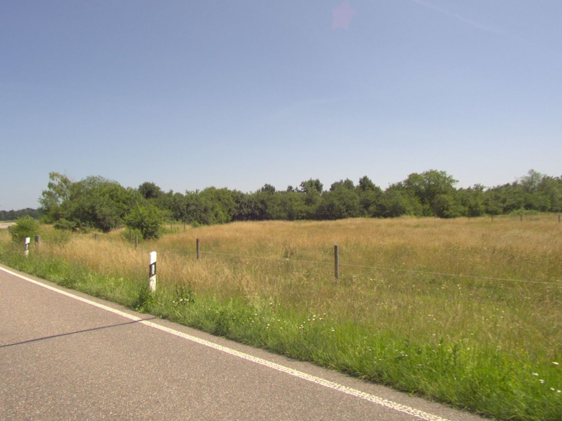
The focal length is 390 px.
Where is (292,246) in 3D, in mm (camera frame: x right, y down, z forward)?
(628, 2183, 24922)

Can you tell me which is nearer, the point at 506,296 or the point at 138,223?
the point at 506,296

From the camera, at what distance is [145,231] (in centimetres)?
3400

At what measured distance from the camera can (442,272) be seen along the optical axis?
15269mm

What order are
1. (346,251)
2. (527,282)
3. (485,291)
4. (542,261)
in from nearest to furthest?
(485,291) → (527,282) → (542,261) → (346,251)

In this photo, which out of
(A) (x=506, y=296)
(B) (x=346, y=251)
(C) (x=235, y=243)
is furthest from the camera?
(C) (x=235, y=243)

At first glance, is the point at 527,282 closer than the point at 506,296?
No

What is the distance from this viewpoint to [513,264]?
17220 mm

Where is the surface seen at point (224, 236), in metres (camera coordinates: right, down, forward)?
(-4.33, 1.89, 29.51)

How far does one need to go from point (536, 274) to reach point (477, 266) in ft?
6.73

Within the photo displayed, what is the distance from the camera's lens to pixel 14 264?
39.8 feet

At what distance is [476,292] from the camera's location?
12.3 metres

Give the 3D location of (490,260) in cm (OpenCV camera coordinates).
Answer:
(853, 200, 1711)

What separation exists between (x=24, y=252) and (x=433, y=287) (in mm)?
13607

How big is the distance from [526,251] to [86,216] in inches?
1843

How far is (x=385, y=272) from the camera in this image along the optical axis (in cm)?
1541

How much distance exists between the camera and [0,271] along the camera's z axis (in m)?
10.7

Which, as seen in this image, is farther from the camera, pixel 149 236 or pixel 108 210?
pixel 108 210

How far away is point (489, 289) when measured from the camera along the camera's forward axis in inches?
515

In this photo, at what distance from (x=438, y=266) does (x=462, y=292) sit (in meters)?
2.91

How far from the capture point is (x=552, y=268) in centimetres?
1493

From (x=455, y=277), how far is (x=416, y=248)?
23.1ft

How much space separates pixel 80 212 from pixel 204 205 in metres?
22.9
